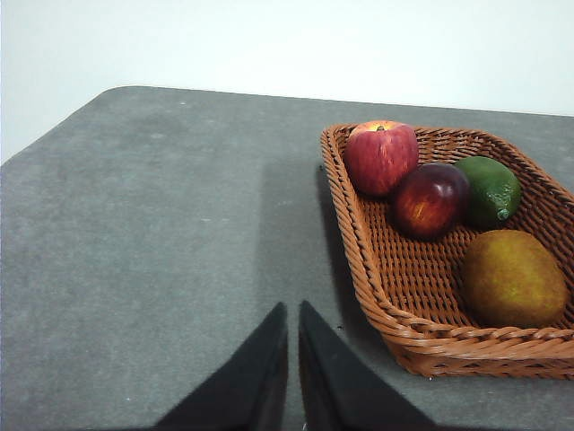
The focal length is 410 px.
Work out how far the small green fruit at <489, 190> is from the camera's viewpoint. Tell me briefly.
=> Roughly 34.3 centimeters from the viewpoint.
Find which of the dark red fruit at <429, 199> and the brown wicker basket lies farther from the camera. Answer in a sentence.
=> I think the dark red fruit.
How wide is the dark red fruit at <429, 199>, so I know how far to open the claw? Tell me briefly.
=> About 6.8 centimeters across.
